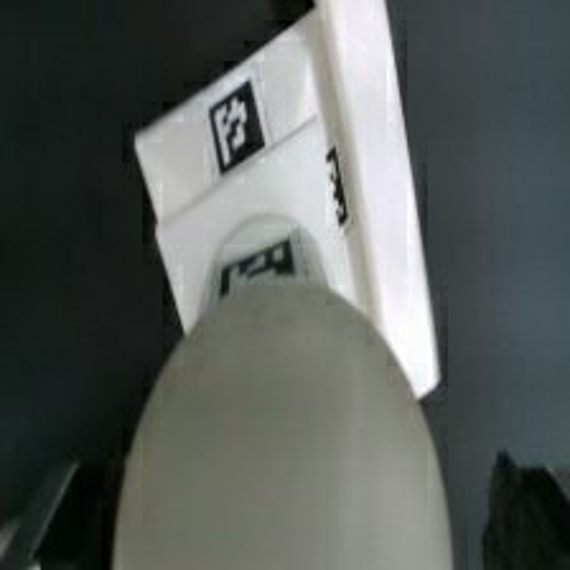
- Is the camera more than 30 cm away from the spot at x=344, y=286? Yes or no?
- no
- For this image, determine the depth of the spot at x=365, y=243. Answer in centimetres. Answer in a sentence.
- Relative to the camera, the spot at x=365, y=243 sits at a depth of 17.3 cm.
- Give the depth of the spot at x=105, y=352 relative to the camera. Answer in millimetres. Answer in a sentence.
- The z-distance from the camera to the spot at x=105, y=352 is 199 mm.
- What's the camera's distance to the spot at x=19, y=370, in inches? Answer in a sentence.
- The camera is separated from the spot at x=19, y=370 by 7.7 in.
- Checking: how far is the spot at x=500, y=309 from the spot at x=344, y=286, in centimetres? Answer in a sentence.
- The segment joining the spot at x=500, y=309 and the spot at x=344, y=286 has a length of 12.4 cm.
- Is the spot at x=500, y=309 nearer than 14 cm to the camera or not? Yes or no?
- no
